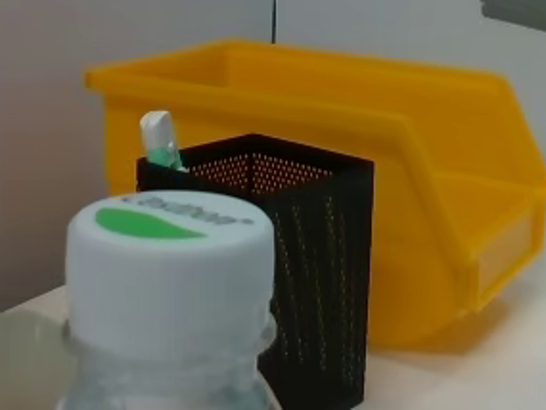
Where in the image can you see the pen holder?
(274,261)

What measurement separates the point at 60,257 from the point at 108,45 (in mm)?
136

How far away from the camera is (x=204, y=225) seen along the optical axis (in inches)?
7.04

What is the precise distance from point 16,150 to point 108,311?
0.524m

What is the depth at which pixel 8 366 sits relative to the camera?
1.500 feet

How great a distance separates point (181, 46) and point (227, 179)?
0.322 meters

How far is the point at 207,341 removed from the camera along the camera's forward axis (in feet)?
0.577

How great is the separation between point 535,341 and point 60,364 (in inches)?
9.93

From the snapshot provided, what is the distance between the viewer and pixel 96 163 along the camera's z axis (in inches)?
29.70

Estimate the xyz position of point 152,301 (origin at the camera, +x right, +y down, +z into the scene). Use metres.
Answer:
(-0.017, 0.014, 0.171)

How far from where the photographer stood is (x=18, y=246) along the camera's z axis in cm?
69.7

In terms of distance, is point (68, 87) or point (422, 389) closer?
point (422, 389)

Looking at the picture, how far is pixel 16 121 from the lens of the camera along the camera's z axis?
67.6cm

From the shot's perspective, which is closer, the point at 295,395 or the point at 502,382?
the point at 295,395

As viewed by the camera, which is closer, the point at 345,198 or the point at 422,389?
the point at 345,198

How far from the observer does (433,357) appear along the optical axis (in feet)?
1.848

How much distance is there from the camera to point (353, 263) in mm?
486

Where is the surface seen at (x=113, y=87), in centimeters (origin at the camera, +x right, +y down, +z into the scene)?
(-8.0, -6.0, 59.5)
